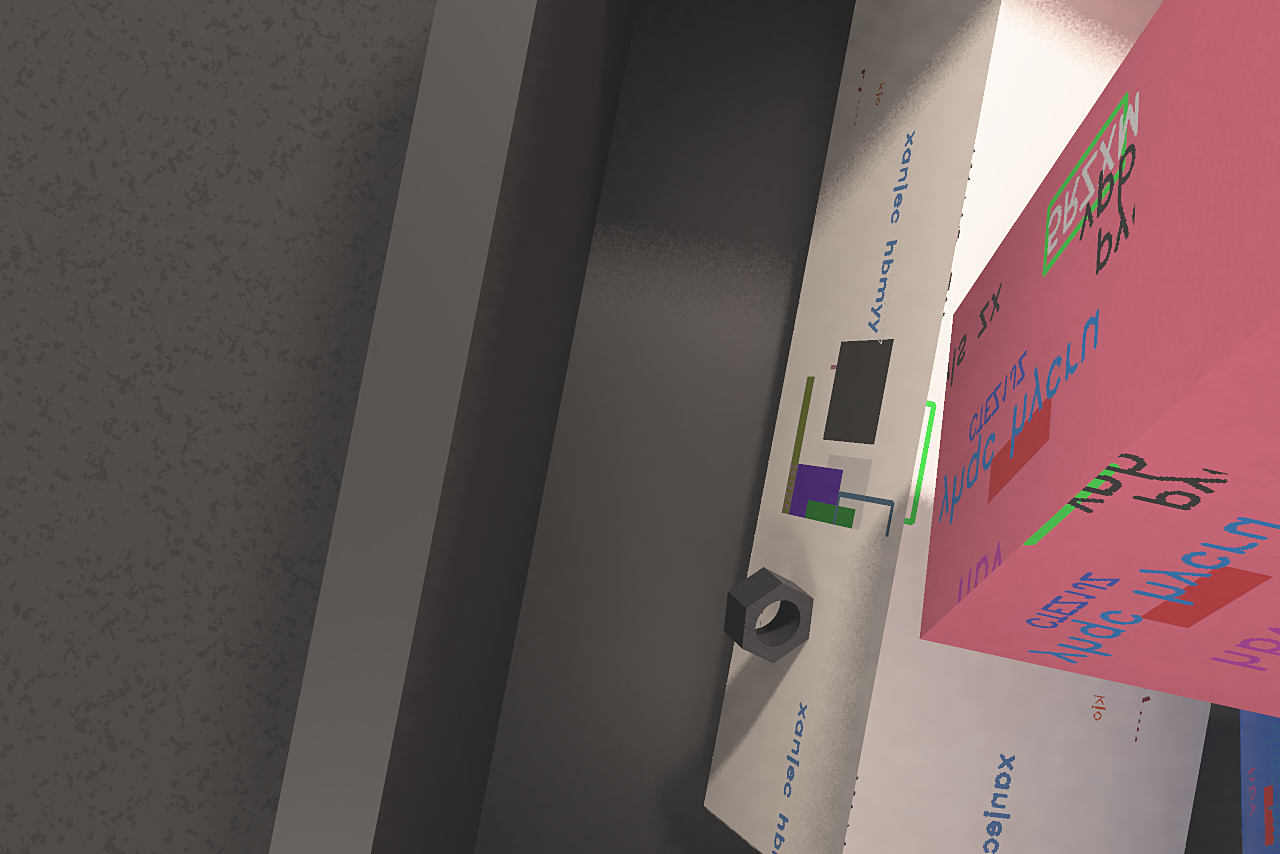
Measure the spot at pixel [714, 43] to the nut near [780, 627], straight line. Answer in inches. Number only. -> 6.1
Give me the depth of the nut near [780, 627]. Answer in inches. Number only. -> 12.0
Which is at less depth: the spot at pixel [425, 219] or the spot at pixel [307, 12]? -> spot at pixel [425, 219]
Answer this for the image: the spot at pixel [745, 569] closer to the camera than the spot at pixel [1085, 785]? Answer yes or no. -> No.
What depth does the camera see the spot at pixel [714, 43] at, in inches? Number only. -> 14.6
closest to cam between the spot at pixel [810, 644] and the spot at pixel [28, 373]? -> spot at pixel [810, 644]
